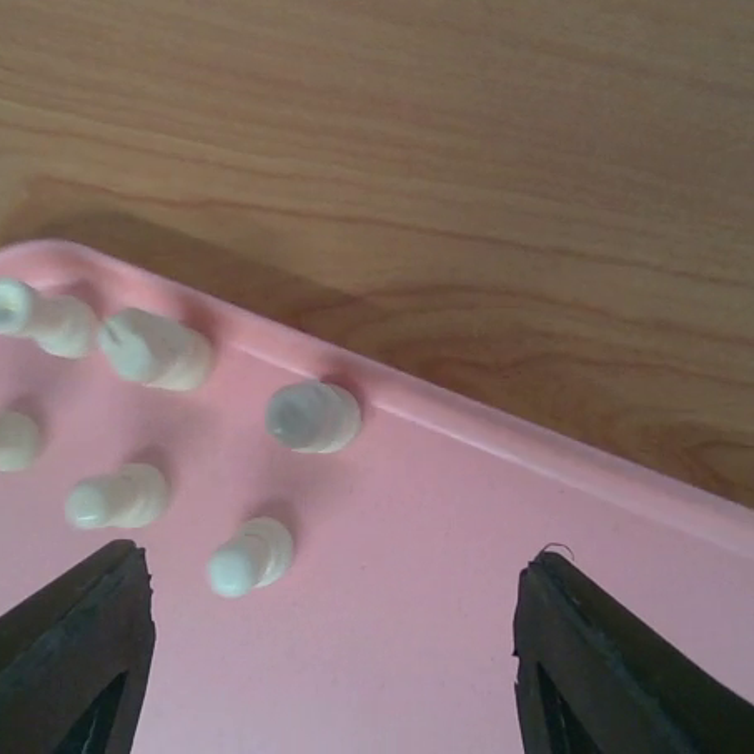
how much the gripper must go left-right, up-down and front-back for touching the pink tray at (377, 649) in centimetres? right by 0.9; down by 5.8; forward by 3.7
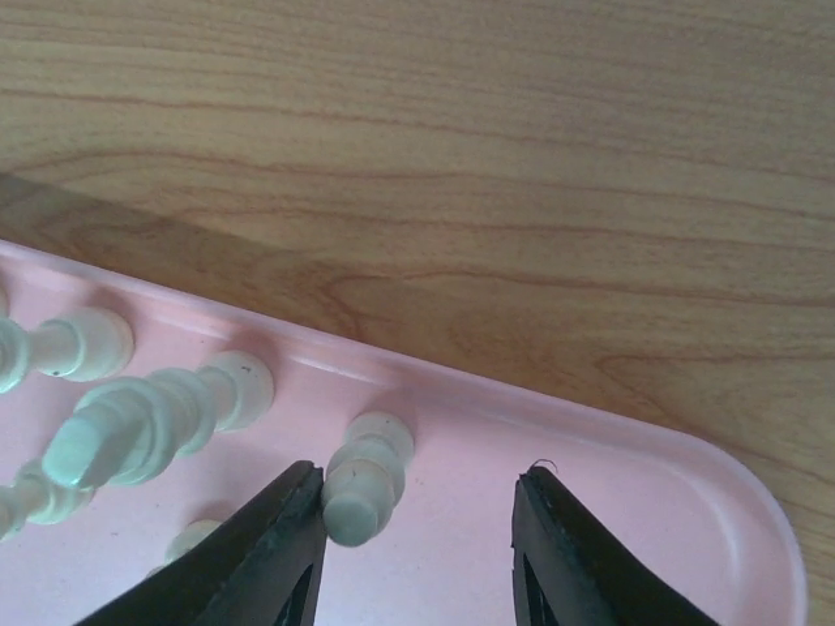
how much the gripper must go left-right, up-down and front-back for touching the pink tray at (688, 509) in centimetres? right by 6.0; down by 1.8; forward by 1.4
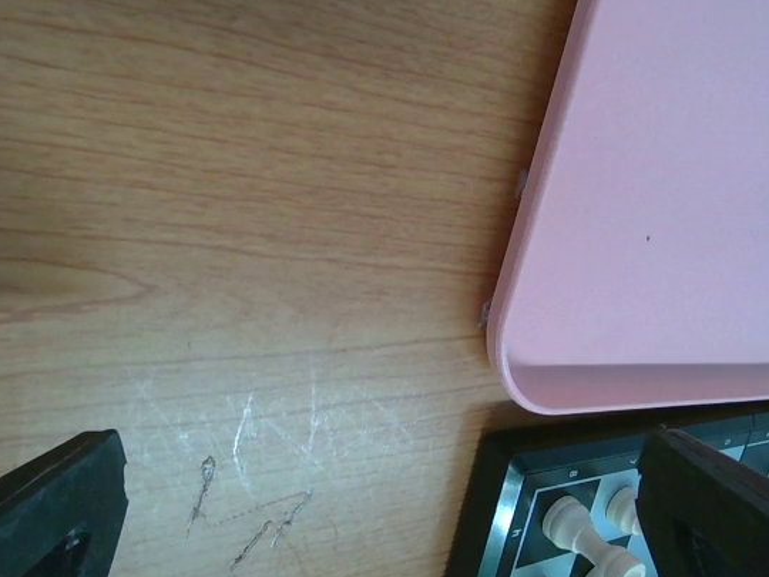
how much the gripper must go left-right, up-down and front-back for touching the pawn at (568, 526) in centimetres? right by 6.3; down by 8.6; forward by 6.0
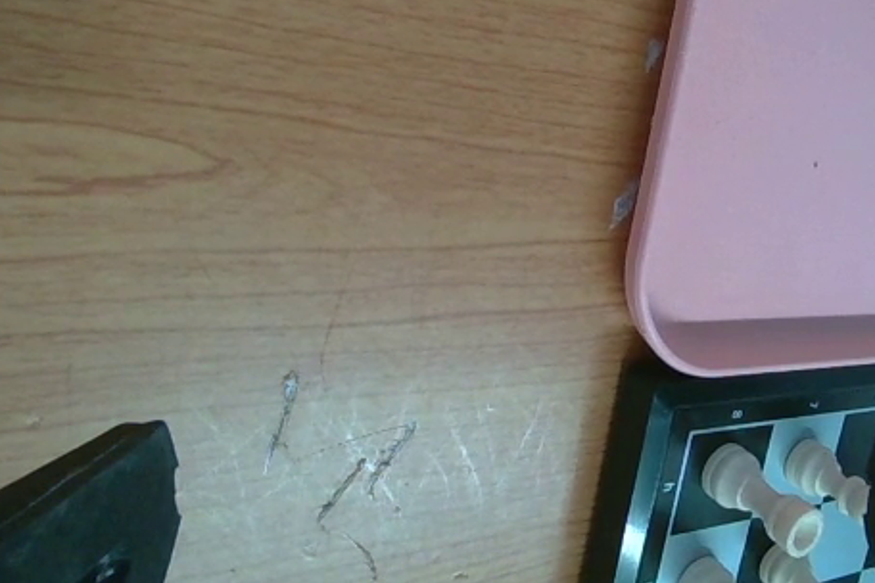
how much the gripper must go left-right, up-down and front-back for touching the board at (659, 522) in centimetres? right by 3.8; down by 9.7; forward by 7.9
